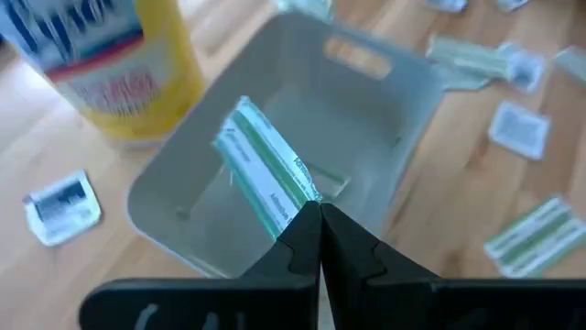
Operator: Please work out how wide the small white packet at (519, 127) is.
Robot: 51 mm wide.
